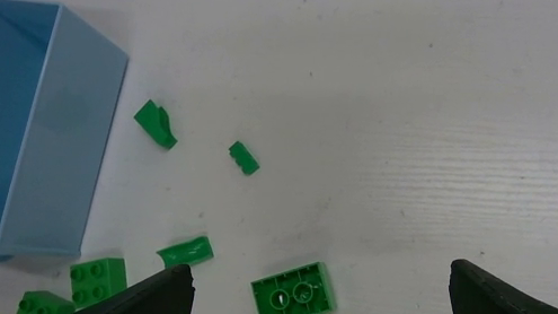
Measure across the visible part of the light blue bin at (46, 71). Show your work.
True size: about 16.9 cm
Edge pixels: (50, 3), (50, 253)
Size in the image = 253 - 3 = 250 px
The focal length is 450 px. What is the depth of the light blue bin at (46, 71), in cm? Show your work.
Depth = focal length * true size / size in the image = 450 * 16.9 / 250 = 30.4 cm
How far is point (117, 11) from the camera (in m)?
0.36
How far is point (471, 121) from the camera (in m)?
0.30
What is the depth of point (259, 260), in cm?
31.4
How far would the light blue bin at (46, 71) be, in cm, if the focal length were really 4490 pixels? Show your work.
Depth = focal length * true size / size in the image = 4490 * 16.9 / 250 = 303.5 cm
